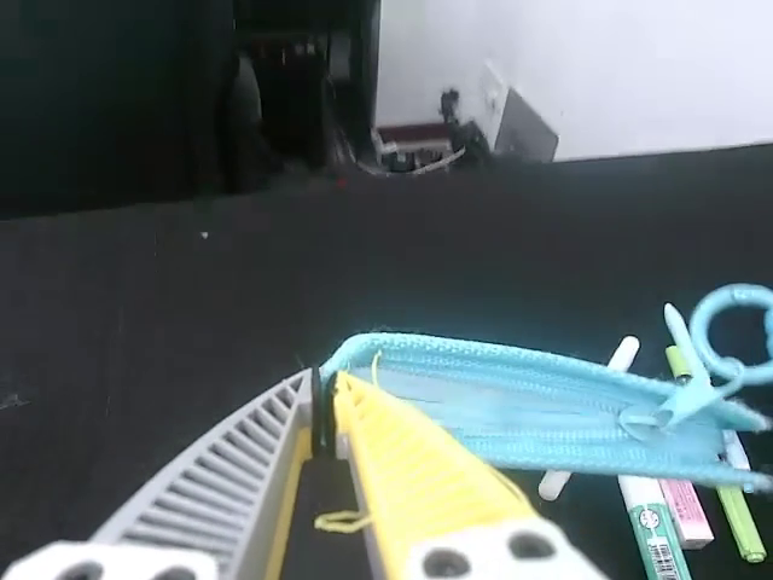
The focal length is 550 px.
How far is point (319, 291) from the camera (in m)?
0.422
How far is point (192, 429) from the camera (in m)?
0.335
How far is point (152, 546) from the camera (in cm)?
7.9
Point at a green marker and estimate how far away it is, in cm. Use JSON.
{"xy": [646, 531], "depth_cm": 29.1}
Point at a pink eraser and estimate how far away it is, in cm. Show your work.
Location: (689, 508)
Endpoints: (673, 517), (702, 506)
Apparent span = √((702 - 673)² + (517 - 506)²) = 31 px
Real span ≈ 1.8 cm
Depth = focal length · real span / apparent span = 550 · 1.8 / 31 = 31.9 cm
